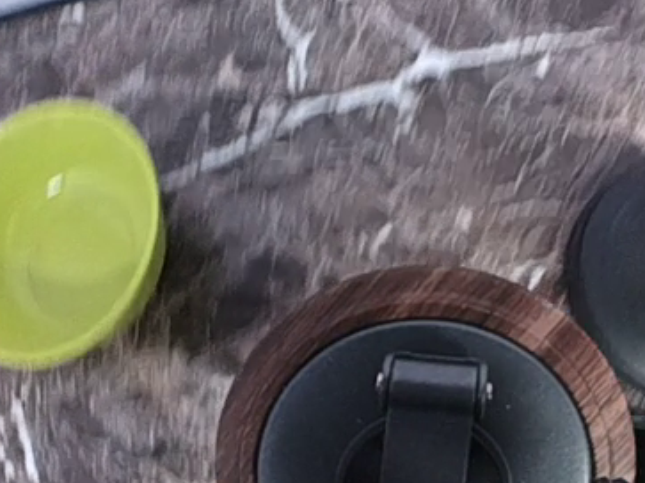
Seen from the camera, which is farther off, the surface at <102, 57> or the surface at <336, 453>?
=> the surface at <102, 57>
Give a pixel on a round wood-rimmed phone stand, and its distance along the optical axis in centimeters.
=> <297, 364>, 13.6 centimetres
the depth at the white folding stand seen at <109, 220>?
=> no white folding stand in view
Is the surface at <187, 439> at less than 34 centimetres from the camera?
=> yes
